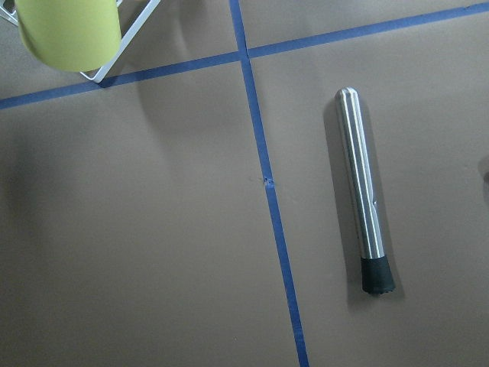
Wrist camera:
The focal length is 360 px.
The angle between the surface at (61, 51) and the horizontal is 60 degrees.
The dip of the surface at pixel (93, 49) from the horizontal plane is 72 degrees.
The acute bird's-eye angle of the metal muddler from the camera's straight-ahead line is 8 degrees.
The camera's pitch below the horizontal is 88 degrees.
